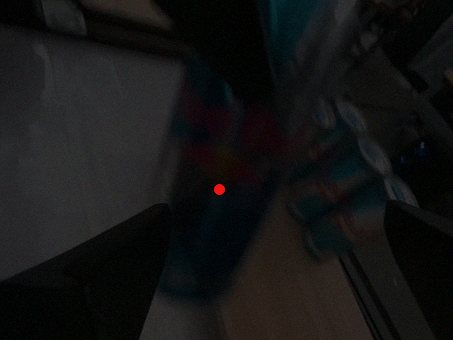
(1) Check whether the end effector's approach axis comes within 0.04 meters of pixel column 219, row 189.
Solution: Yes
